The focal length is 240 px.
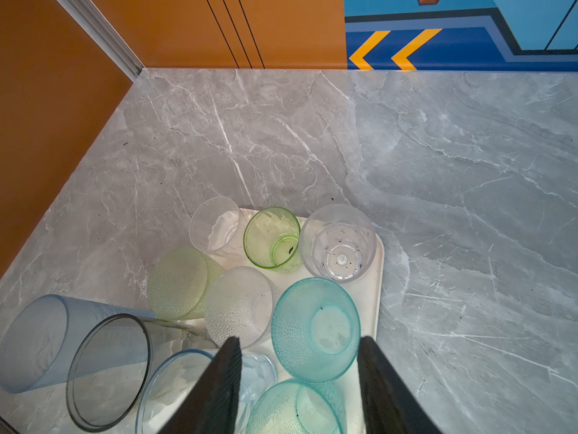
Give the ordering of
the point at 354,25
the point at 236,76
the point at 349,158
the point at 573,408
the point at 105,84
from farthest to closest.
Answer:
the point at 105,84
the point at 236,76
the point at 354,25
the point at 349,158
the point at 573,408

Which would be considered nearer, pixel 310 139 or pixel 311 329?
pixel 311 329

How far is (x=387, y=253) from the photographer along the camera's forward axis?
0.329m

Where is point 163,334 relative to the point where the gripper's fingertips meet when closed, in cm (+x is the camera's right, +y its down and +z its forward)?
(-12.5, 5.9, 15.1)

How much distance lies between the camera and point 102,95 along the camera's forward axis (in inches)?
26.34

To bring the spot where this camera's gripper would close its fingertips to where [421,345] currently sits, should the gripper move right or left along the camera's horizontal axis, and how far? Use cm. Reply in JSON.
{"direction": "right", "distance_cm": 15.2}

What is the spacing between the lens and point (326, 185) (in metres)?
0.395

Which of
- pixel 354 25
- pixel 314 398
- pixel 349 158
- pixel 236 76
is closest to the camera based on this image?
pixel 314 398

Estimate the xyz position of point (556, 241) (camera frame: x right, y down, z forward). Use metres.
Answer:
(0.327, 0.028, 0.279)

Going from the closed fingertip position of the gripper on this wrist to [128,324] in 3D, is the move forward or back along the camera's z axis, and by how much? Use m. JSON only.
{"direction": "forward", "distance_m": 0.145}

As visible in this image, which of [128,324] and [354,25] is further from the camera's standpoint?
[354,25]

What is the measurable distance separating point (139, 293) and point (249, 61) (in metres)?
0.516

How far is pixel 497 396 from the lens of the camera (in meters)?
0.247

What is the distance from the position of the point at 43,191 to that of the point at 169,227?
36.6 centimetres

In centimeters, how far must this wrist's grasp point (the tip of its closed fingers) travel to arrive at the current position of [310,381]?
12.9

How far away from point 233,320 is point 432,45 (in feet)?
1.706

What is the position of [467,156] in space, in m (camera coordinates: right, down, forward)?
(0.269, -0.085, 0.347)

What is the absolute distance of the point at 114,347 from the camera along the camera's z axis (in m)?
0.250

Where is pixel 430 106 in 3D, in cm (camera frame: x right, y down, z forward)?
(24.3, -17.7, 39.6)

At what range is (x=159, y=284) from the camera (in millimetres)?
291

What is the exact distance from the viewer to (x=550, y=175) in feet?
1.003

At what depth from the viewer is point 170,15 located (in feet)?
1.784

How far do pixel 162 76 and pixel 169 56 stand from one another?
56 mm

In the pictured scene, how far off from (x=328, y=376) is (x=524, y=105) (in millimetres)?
463

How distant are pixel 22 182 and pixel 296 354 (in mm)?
685

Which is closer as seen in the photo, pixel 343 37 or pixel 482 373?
pixel 482 373

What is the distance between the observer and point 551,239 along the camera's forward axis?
0.920 feet
